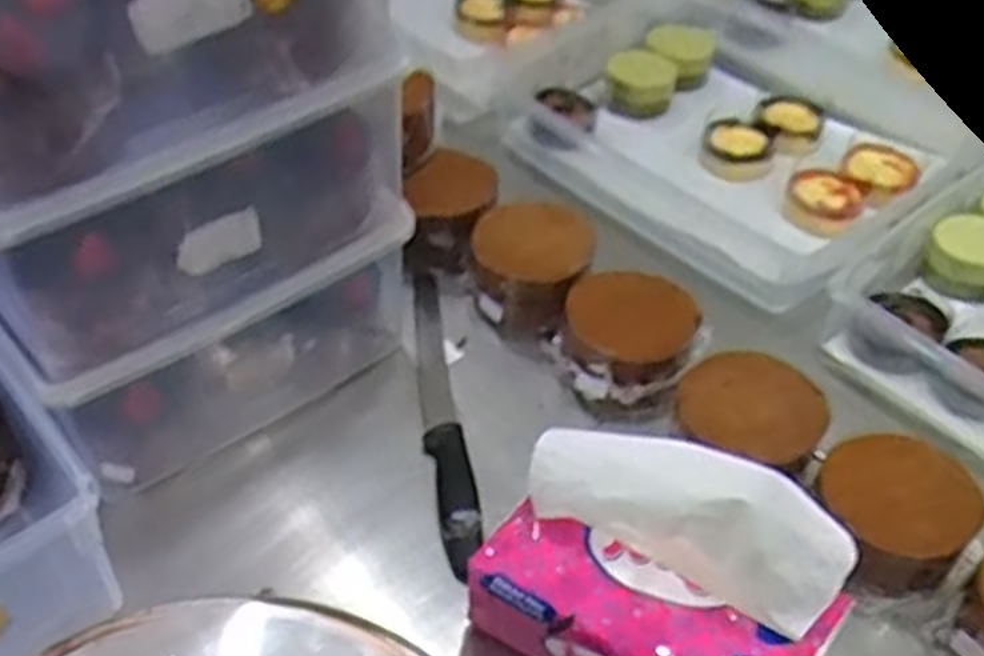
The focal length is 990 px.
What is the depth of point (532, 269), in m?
0.774
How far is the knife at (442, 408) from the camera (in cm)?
74.5
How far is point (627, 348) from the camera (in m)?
0.722
